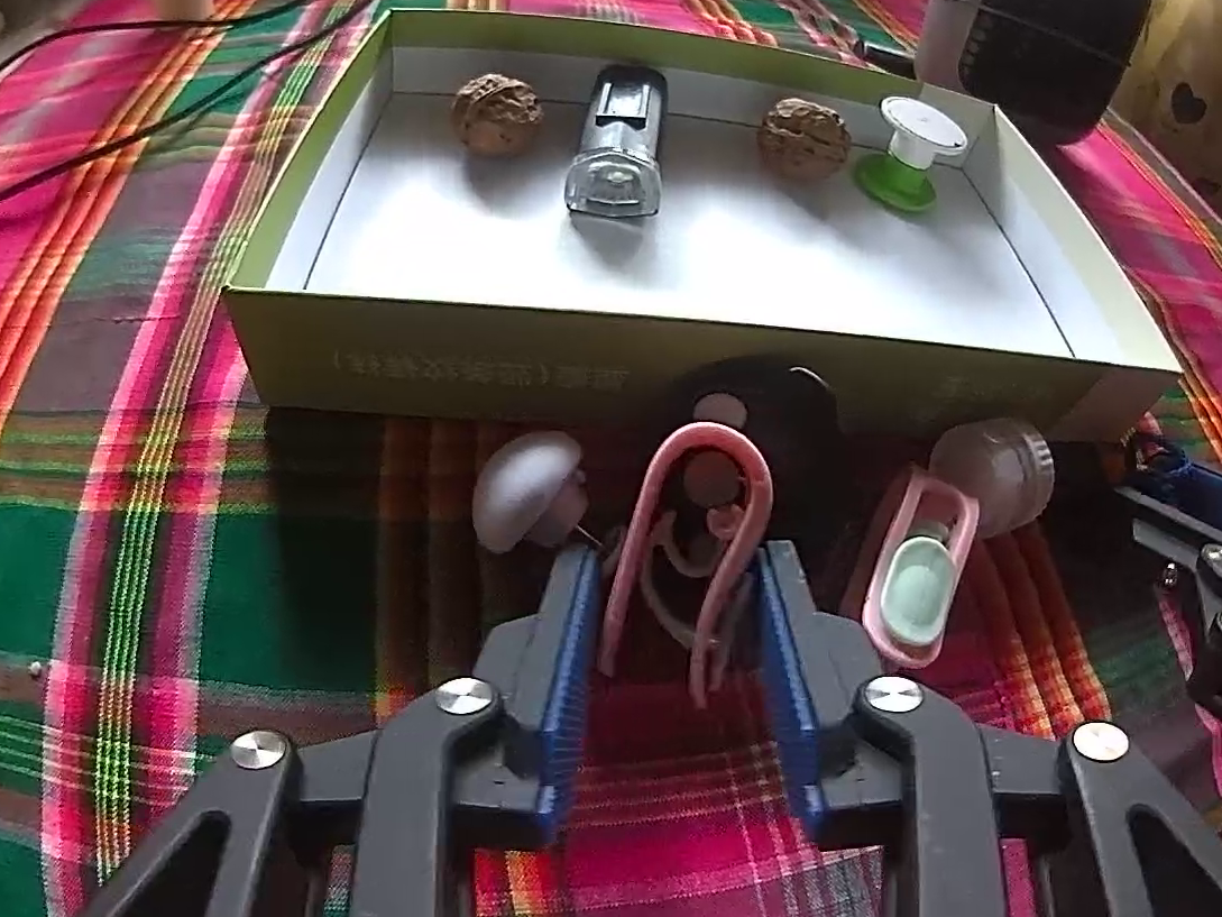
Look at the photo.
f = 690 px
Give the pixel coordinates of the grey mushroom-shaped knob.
(526,489)

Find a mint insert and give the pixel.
(917,574)

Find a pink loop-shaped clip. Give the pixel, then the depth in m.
(692,546), 0.12 meters

